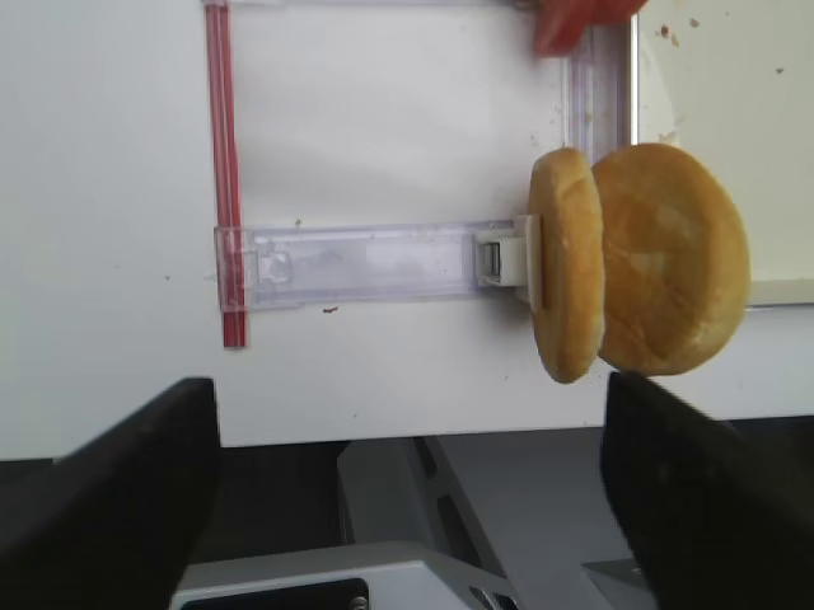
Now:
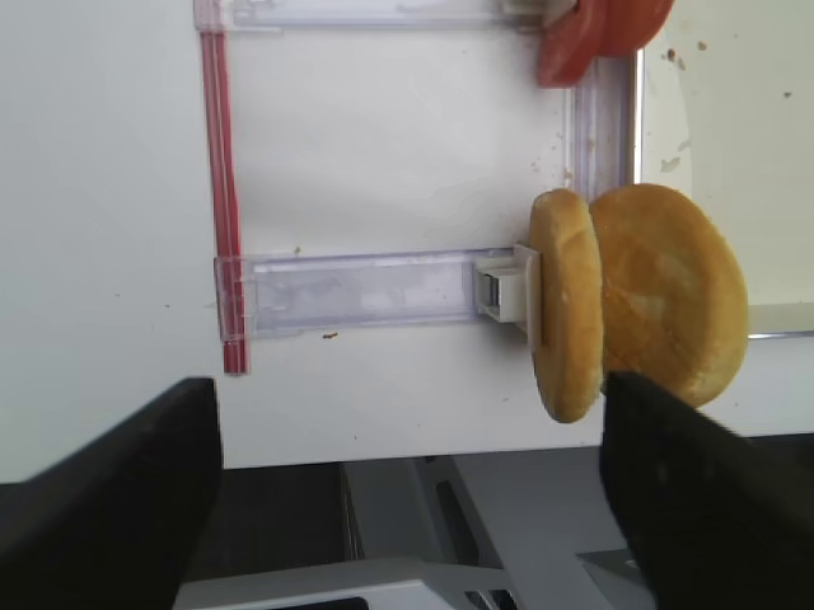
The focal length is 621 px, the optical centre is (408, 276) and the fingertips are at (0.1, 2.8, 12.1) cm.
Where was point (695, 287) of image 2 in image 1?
[695, 236]
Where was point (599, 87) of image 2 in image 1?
[595, 61]
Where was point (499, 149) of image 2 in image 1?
[498, 122]
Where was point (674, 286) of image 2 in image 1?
[675, 238]
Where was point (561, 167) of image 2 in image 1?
[560, 141]
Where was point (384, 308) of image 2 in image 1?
[385, 281]
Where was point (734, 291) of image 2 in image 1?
[735, 236]
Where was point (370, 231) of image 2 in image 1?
[371, 204]
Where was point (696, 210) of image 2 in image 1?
[694, 161]
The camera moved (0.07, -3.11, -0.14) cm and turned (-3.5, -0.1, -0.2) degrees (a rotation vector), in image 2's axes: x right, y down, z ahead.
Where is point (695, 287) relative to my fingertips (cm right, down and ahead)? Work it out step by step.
Match in image 1: (695, 236)
Lens distortion: small
With the camera's turn undone = (695, 236) rotated by (3.5, 0.1, 0.2) degrees = (698, 199)
Parallax in y = 199 − 287 = -88 px
Pixels from centre = 199 − 276 = -77 px
Depth = (focal length × move down − pixels from centre × move ahead) ÷ parallax = (621 × (-3.11) − (-77) × (-0.14)) ÷ (-88) = (-1931.31 − 10.78) ÷ (-88) = -1942.09 ÷ (-88) = 22.1 cm
Right of the camera = (x − centre x) × depth ÷ focal length = (695 − 408) × 22.1 ÷ 621 = 10.2 cm
Down from the camera = (y − centre y) × depth ÷ focal length = (287 − 276) × 22.1 ÷ 621 = 0.4 cm
Offset = (right, down, depth) − fingertips = (10.2, 0.4, 22.1) − (0.1, 2.8, 12.1) = (10.1, -2.4, 10.0) cm
Between the fingers? no
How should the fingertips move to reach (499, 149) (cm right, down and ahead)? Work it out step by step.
Match in image 1: (498, 122)
Lens distortion: small
With the camera's turn undone = (498, 122) rotated by (3.5, 0.1, 0.2) degrees = (501, 81)
Parallax in y = 81 − 149 = -68 px
Pixels from centre = 81 − 276 = -195 px
Depth = (focal length × move down − pixels from centre × move ahead) ÷ parallax = (621 × (-3.11) − (-195) × (-0.14)) ÷ (-68) = (-1931.31 − 27.3) ÷ (-68) = -1958.61 ÷ (-68) = 28.8 cm
Right of the camera = (x − centre x) × depth ÷ focal length = (499 − 408) × 28.8 ÷ 621 = 4.2 cm
Down from the camera = (y − centre y) × depth ÷ focal length = (149 − 276) × 28.8 ÷ 621 = -5.9 cm
Offset = (right, down, depth) − fingertips = (4.2, -5.9, 28.8) − (0.1, 2.8, 12.1) = (4.1, -8.7, 16.7) cm
Between the fingers? no
